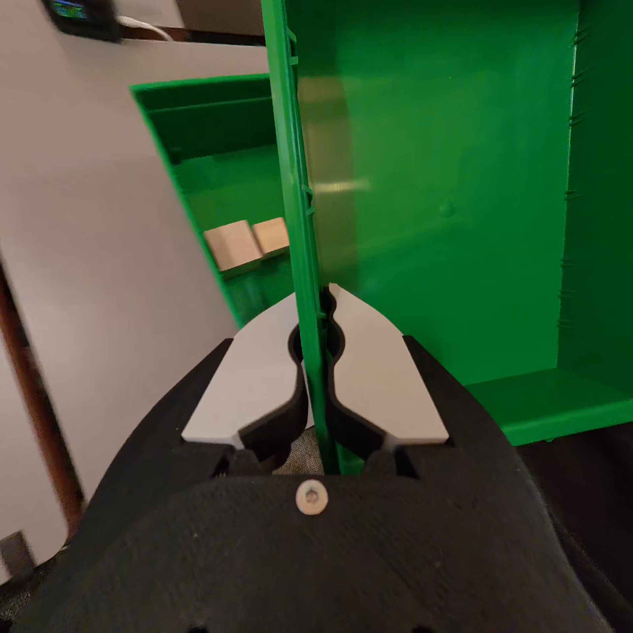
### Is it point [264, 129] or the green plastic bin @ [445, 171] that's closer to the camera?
The green plastic bin @ [445, 171]

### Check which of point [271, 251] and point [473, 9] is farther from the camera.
Point [271, 251]

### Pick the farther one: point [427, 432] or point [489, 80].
Point [489, 80]

